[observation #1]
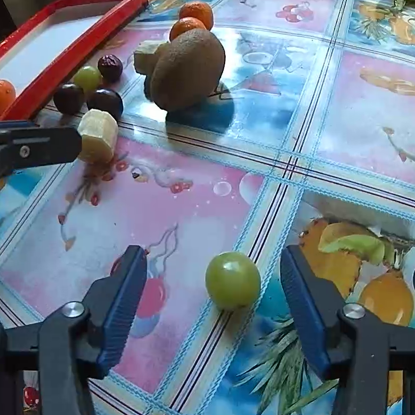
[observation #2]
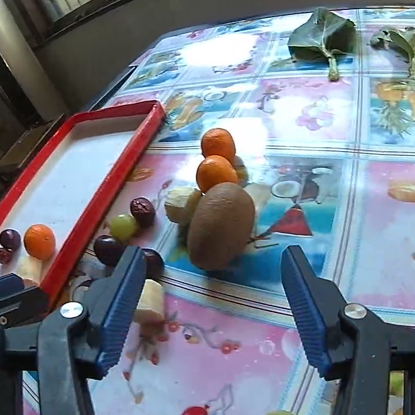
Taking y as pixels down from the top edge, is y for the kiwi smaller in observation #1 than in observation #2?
yes
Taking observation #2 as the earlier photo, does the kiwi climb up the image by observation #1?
yes
